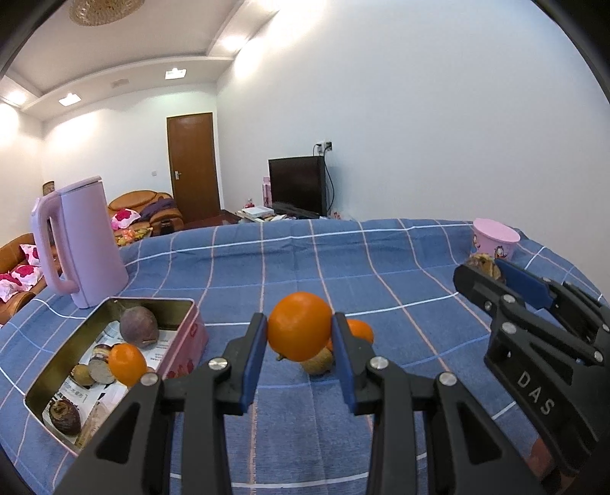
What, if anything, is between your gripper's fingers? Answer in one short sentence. A round orange fruit is between my gripper's fingers.
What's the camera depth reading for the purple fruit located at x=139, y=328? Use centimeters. 20 centimeters or so.
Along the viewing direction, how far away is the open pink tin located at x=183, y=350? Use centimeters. It's 18 centimeters away.
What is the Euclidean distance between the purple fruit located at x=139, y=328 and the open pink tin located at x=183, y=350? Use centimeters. The distance is about 7 centimeters.
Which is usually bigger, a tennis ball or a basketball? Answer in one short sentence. A basketball is bigger than a tennis ball.
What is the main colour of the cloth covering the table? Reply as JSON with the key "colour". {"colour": "blue"}
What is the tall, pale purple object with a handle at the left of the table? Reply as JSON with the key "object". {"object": "pitcher"}
